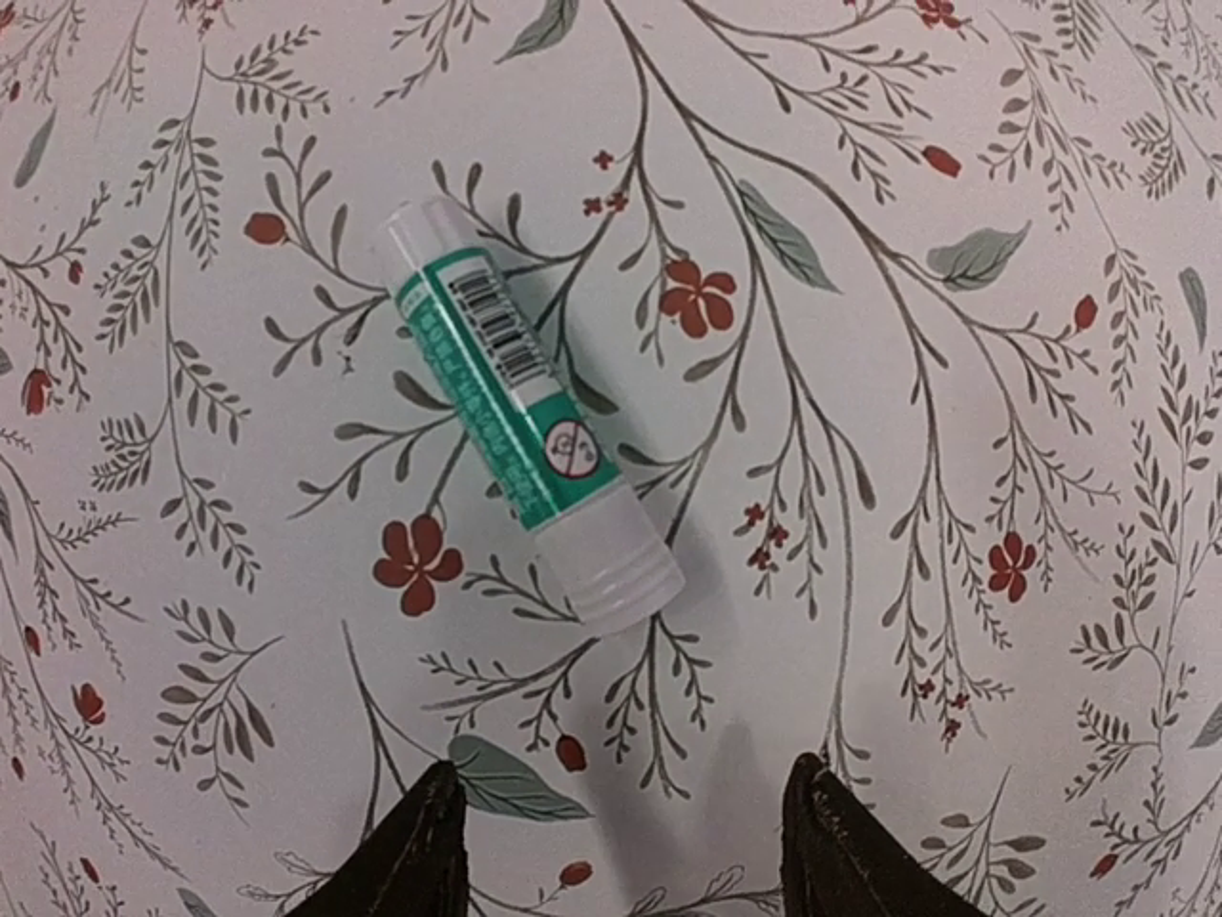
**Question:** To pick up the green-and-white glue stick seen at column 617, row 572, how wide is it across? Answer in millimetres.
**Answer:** About 17 mm across.

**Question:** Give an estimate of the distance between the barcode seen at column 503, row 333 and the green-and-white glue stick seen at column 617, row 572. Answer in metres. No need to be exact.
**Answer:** Roughly 0.04 m.

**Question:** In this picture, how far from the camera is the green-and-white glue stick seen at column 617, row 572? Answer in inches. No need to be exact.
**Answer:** 4 in.

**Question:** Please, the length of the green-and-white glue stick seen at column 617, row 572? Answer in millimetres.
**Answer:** 82 mm, roughly.

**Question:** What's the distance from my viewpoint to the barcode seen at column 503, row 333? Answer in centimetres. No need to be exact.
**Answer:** Depth: 10 cm.

